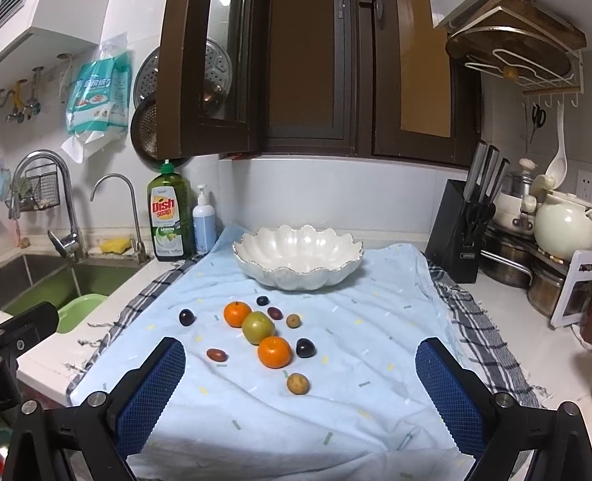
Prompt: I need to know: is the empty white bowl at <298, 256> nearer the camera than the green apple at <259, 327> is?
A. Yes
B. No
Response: B

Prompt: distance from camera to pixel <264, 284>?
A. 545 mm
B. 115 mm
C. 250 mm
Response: A

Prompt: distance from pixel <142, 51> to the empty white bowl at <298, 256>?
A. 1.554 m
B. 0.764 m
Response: B

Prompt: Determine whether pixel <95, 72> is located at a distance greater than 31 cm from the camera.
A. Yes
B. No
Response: A

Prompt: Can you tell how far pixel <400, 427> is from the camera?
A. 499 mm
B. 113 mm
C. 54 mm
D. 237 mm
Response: D

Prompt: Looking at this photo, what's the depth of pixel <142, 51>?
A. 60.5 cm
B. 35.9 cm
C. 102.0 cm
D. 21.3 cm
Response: A

